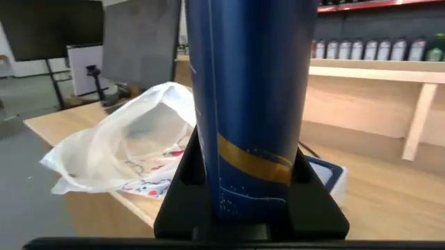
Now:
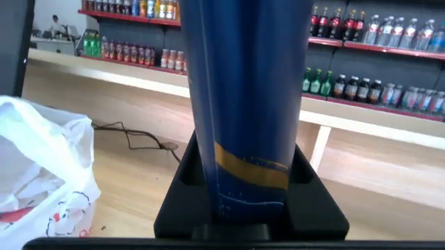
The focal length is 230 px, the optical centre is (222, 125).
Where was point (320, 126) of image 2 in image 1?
[422, 84]
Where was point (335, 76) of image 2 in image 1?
out of view
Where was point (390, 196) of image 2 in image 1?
out of view
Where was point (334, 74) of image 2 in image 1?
out of view
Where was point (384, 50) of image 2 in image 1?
out of view
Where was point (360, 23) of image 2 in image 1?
out of view
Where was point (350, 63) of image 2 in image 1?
out of view
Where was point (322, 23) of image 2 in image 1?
out of view
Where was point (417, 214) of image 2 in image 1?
out of view
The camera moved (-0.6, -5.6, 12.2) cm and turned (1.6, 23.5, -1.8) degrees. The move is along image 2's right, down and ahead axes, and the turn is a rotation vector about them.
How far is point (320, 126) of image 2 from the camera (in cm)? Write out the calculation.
Same point in image 1: (422, 84)
Lens distortion: small
Corrected for the turn = (422, 84) rotated by (-1.6, -23.5, 1.8) degrees = (295, 102)
Parallax in x = 295 - 320 = -25 px
Pixels from centre = 295 - 222 = 73 px
Depth = (focal length * move right - pixels from centre * move ahead) / parallax = (230 * (-0.6) - 73 * 12.2) / (-25) = (-138 - 890.6) / (-25) = -1028.6 / (-25) = 41.1 cm
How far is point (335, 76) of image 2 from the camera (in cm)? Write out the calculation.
Same point in image 1: out of view, so can't triangulate
Estimated depth ≈ 193.0 cm
